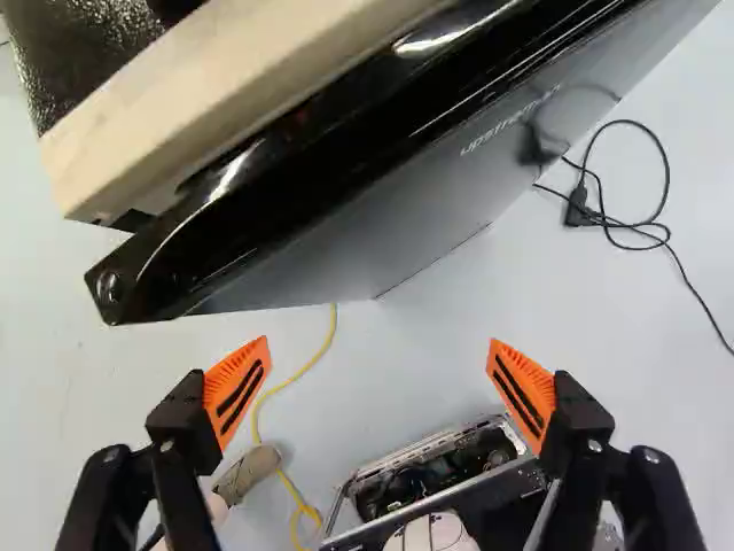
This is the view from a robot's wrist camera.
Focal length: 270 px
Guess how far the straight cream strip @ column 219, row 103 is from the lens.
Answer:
0.126 m.
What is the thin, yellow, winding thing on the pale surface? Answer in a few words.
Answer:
A yellow cord or cable
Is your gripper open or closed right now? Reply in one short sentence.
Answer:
My gripper is open.
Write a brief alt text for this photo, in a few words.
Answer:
Open gripper near electronics and loose cables
